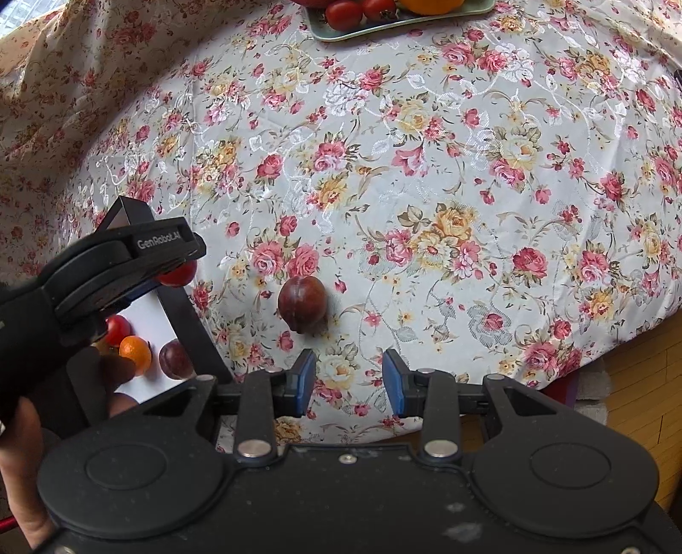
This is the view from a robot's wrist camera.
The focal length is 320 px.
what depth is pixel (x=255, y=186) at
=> 249 mm
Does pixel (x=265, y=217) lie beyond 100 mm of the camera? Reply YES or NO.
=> YES
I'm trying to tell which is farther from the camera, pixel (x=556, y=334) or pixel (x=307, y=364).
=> pixel (x=556, y=334)
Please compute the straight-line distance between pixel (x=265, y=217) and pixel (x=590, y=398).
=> 624 mm
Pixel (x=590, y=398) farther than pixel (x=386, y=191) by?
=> 220 mm
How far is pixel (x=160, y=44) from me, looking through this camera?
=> 260 mm
